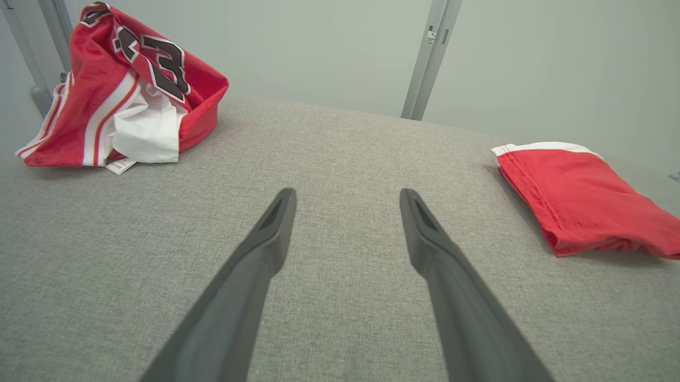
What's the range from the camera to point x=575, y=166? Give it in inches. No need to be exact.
10 in
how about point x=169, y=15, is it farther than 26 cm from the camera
yes
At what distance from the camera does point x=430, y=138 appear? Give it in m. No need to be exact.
0.37 m
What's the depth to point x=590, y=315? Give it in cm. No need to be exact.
18 cm
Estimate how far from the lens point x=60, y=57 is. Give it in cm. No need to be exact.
63 cm
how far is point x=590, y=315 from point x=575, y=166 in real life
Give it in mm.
155 mm
